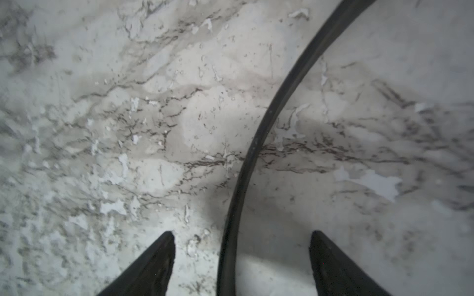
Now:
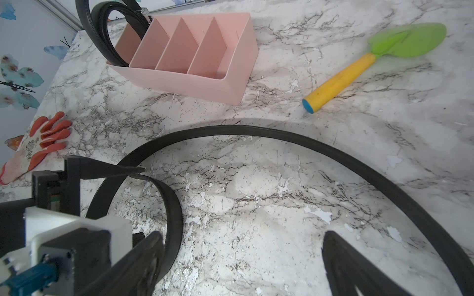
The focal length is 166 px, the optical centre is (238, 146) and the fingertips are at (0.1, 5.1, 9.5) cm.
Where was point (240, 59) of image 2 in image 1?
out of view
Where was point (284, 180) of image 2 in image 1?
[288, 115]
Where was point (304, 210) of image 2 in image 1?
[333, 176]
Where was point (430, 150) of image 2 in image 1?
out of view
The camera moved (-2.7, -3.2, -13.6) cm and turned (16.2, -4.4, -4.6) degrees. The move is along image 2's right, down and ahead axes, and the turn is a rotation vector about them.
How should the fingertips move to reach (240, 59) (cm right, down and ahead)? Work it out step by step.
Same point in image 1: out of view, so can't triangulate
Estimated depth ≈ 26.0 cm
Right of the camera ≈ 0.4 cm
Down from the camera ≈ -12.8 cm
From the fingertips = (right, down, depth) − fingertips = (0.4, -12.8, 26.0) − (0.1, 5.1, 9.5) = (0.3, -17.9, 16.5) cm
Between the fingers? no
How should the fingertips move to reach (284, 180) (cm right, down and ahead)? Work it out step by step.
Same point in image 1: (288, 115)
Lens distortion: small
Without the rotation = (288, 115) rotated by (-16.2, 4.4, 4.6) degrees = (302, 167)
Shift in x = 302 − 284 = 18 px
Pixels from centre = 302 − 238 = 64 px
Depth = (focal length × move right − pixels from centre × move ahead) ÷ shift = (166 × (-2.7) − 64 × (-13.6)) ÷ 18 = (-448.2 − (-870.4)) ÷ 18 = 422.2 ÷ 18 = 23.5 cm
Right of the camera ≈ 6.5 cm
Down from the camera ≈ 4.5 cm
From the fingertips = (right, down, depth) − fingertips = (6.5, 4.5, 23.5) − (0.1, 5.1, 9.5) = (6.4, -0.6, 14.0) cm
Between the fingers? no
